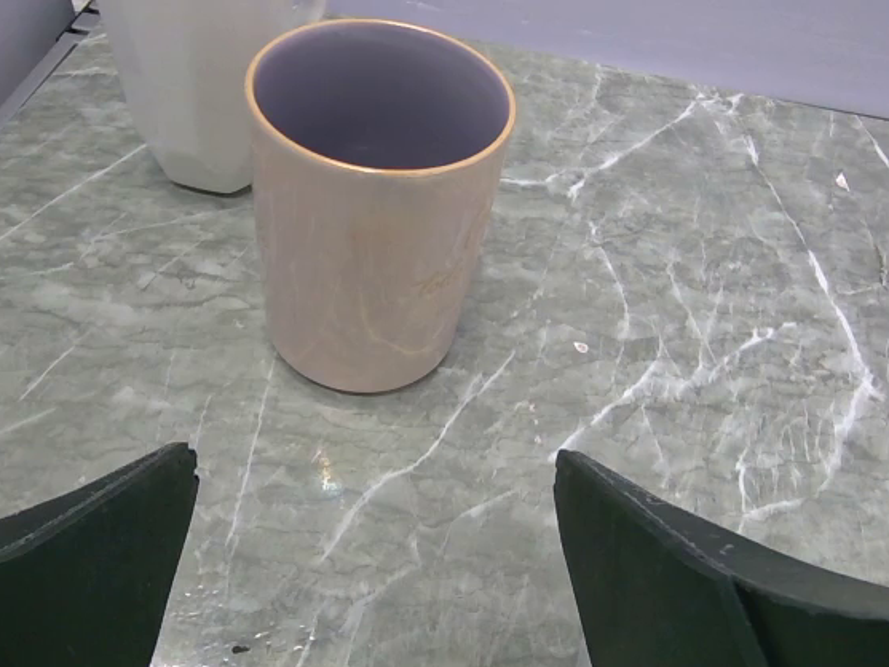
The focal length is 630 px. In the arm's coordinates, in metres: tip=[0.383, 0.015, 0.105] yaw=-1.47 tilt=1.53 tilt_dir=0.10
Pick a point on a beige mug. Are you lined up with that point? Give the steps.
Beige mug: at (385, 120)
Spot straight below the gripper: (352, 590)
Gap right in the picture ≈ -0.001 m
Gap up in the picture ≈ 0.145 m
Picture right, in the arm's axes = (cos(yaw), sin(yaw)) = (cos(-1.47), sin(-1.47)) = (0.101, -0.995)
Picture up, in the arm's axes = (-sin(yaw), cos(yaw)) = (0.995, 0.101)
Move = gap right * picture right + gap up * picture up = -0.001 * (0.101, -0.995) + 0.145 * (0.995, 0.101) = (0.144, 0.016) m
Target = tip + move = (0.383, 0.015) + (0.144, 0.016) = (0.527, 0.031) m
Distance to move = sqrt(0.144^2 + 0.016^2) = 0.145 m
Lined up (within 0.02 m)? 0.145 >= 0.02, so no
